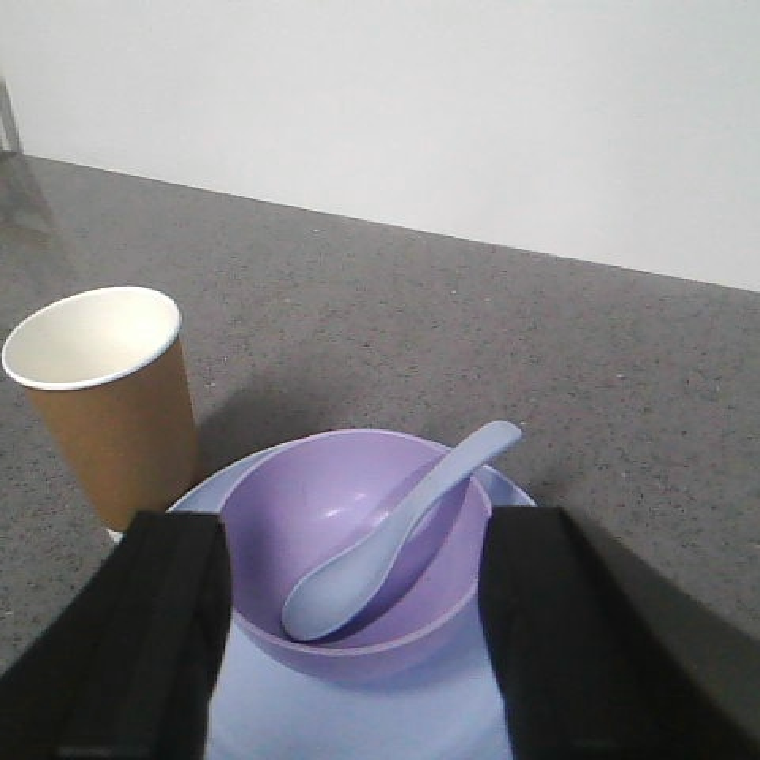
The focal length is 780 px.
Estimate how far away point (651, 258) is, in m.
0.626
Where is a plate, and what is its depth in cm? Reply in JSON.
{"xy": [371, 711], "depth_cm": 35.1}
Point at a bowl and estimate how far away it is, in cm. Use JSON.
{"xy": [315, 504], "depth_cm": 42.4}
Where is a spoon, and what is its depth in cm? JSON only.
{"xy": [395, 523], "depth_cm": 38.5}
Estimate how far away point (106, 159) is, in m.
0.945
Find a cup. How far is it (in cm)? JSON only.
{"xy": [108, 402], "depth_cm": 37.5}
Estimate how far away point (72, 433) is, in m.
0.388
